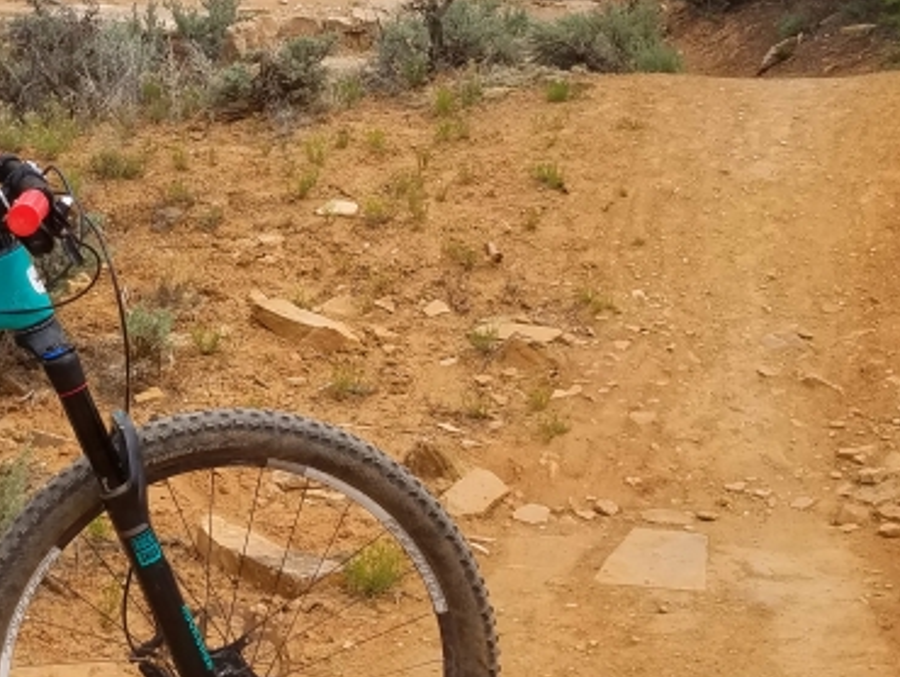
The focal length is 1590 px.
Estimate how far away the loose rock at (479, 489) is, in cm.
543.0
